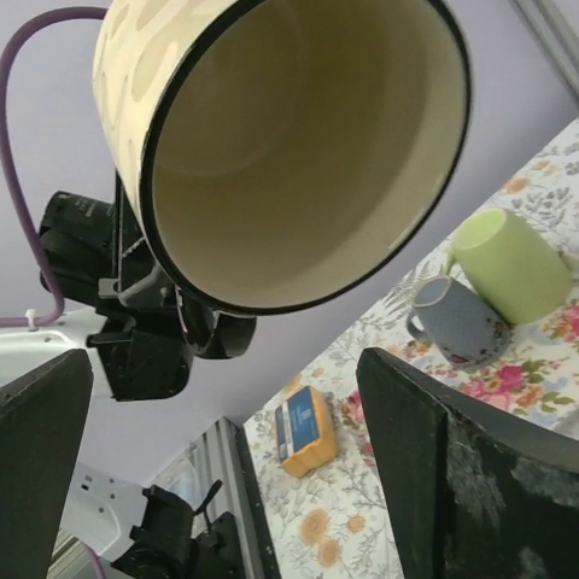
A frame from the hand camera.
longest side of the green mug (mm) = 123
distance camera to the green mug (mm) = 494
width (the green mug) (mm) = 77
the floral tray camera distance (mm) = 463
